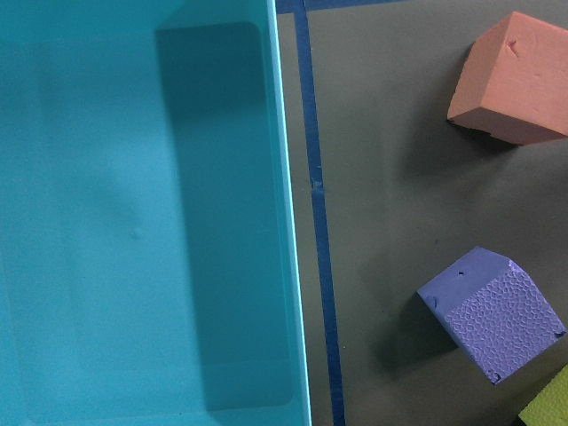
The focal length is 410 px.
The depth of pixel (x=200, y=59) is 12.1 inches.
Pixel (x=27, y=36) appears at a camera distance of 11.8 inches.
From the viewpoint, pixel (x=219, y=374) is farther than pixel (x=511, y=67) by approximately 3.1 inches.
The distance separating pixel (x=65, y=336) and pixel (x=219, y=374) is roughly 5.0 inches.
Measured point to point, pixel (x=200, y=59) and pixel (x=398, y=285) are 9.1 inches apart.
